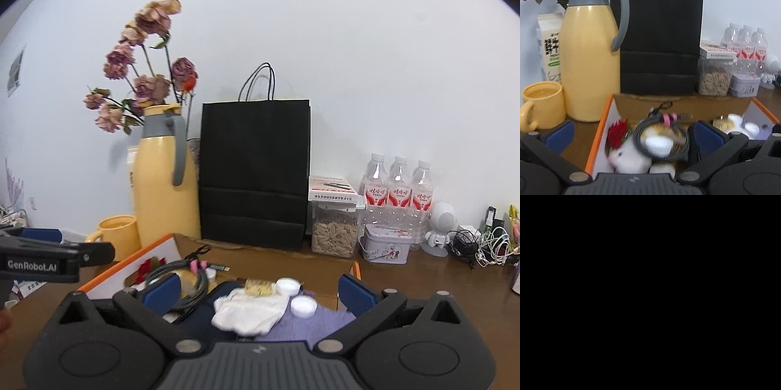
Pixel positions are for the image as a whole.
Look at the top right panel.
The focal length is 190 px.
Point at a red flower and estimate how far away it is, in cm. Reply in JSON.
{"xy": [617, 130], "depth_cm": 29.1}
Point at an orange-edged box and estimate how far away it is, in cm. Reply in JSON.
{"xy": [595, 143], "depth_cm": 24.2}
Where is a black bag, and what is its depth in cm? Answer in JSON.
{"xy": [659, 38], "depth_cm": 51.1}
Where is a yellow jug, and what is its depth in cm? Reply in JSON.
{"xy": [591, 63], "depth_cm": 37.1}
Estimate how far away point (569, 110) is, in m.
0.413
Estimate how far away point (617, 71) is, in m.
0.414
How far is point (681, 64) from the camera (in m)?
0.530
